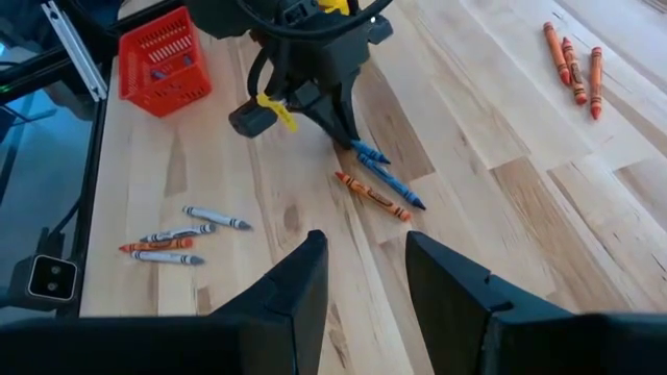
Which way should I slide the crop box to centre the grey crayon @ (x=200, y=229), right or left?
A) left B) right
A) left
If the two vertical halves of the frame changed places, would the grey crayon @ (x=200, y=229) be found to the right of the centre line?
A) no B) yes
B) yes
